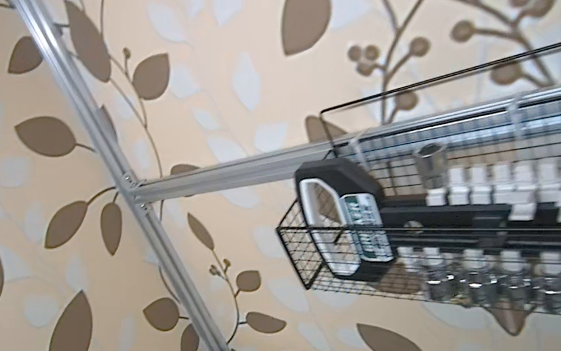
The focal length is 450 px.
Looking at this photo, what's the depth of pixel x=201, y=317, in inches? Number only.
38.2
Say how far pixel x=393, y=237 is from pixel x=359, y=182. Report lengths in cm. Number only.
5.8
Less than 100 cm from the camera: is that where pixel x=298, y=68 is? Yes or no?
Yes.
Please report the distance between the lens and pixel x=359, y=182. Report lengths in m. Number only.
0.421
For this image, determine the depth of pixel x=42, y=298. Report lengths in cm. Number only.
71.0
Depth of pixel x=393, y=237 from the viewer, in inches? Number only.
17.0
